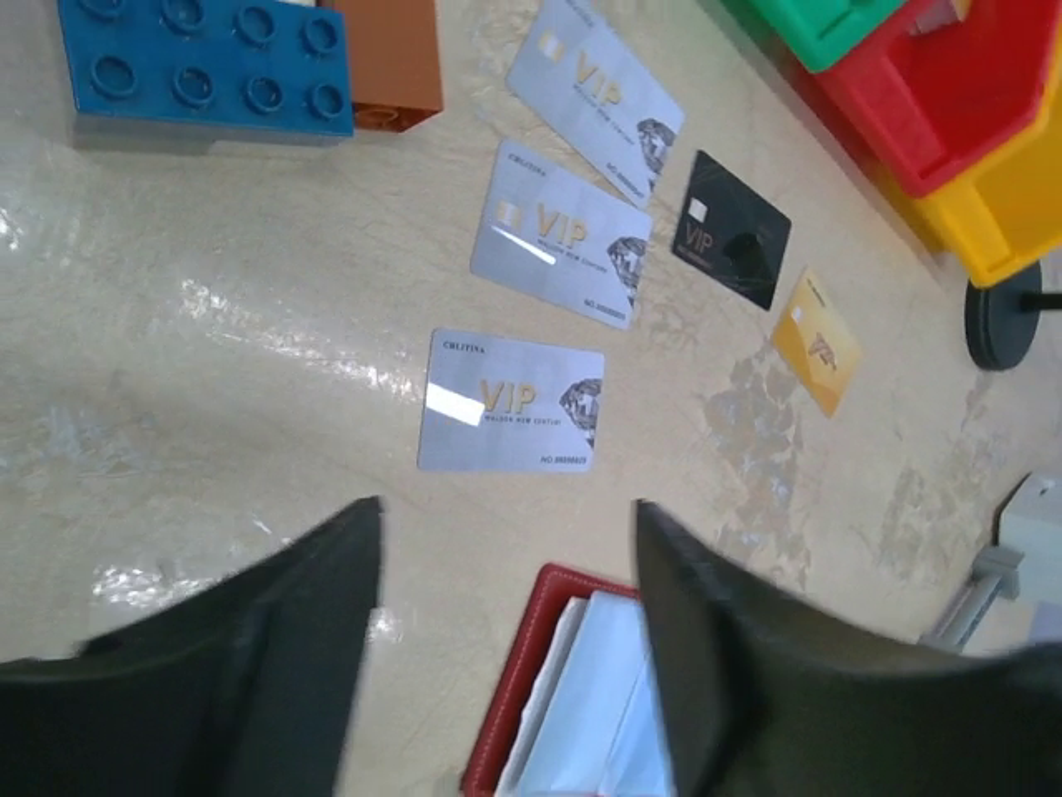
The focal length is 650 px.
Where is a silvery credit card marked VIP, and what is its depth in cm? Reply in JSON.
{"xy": [558, 239], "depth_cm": 26.8}
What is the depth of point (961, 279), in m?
0.495
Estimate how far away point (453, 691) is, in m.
0.263
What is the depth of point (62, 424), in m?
0.177
